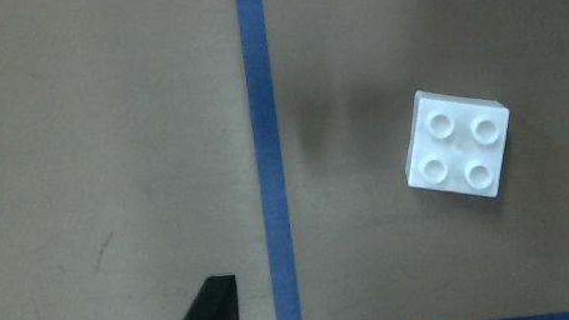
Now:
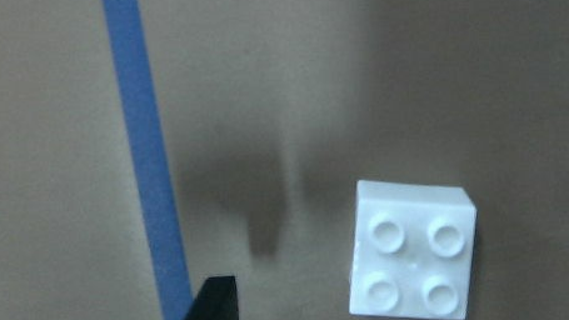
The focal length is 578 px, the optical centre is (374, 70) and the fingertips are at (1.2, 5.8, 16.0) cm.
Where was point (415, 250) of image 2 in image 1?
[461, 139]
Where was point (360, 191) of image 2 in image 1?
[419, 98]
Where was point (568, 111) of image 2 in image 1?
out of view
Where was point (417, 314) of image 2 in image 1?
[460, 188]
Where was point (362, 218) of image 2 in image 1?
[421, 112]
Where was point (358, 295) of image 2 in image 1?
[415, 171]
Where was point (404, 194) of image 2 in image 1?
[453, 99]
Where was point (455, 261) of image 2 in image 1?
[492, 149]
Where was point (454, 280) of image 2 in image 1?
[490, 163]
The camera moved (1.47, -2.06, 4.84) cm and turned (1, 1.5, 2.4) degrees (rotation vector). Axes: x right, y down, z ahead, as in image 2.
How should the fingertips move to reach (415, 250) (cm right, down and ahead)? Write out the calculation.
Match in image 1: (461, 139)
Lens distortion: small
Without the rotation = (461, 139) rotated by (-1, -1.5, -2.4) degrees = (449, 146)
Parallax in y = 146 - 250 = -104 px
Pixels from centre = 146 - 70 = 76 px
Depth = (focal length * move down - pixels from centre * move ahead) / parallax = (578 * (-2.06) - 76 * 4.84) / (-104) = (-1190.68 - 367.84) / (-104) = -1558.52 / (-104) = 15.0 cm
Right of the camera = (x - centre x) * depth / focal length = (415 - 374) * 15.0 / 578 = 1.1 cm
Down from the camera = (y - centre y) * depth / focal length = (250 - 70) * 15.0 / 578 = 4.7 cm
Offset = (right, down, depth) - fingertips = (1.1, 4.7, 15.0) - (1.2, 5.8, 16.0) = (-0.1, -1.1, -1.0) cm
Is that point where the fingertips would close? maybe
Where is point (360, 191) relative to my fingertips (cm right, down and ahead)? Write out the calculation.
Match in image 1: (419, 98)
Lens distortion: small
Without the rotation = (419, 98) rotated by (-1, -1.5, -2.4) degrees = (405, 106)
Parallax in y = 106 - 191 = -85 px
Pixels from centre = 106 - 70 = 36 px
Depth = (focal length * move down - pixels from centre * move ahead) / parallax = (578 * (-2.06) - 36 * 4.84) / (-85) = (-1190.68 - 174.24) / (-85) = -1364.92 / (-85) = 16.1 cm
Right of the camera = (x - centre x) * depth / focal length = (360 - 374) * 16.1 / 578 = -0.4 cm
Down from the camera = (y - centre y) * depth / focal length = (191 - 70) * 16.1 / 578 = 3.4 cm
Offset = (right, down, depth) - fingertips = (-0.4, 3.4, 16.1) - (1.2, 5.8, 16.0) = (-1.6, -2.4, 0.1) cm
Is that point where the fingertips would close? no
